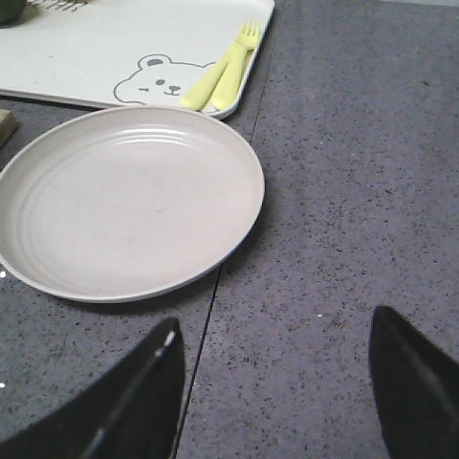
Estimate how much forward motion is left before the fingertips draw even with the plate near column 129, row 200. I need it in cm. Roughly is fine.
=> 26 cm more.
The plate near column 129, row 200 - right of the hand or not? Write 1 for yes and 0 for no.
=> 0
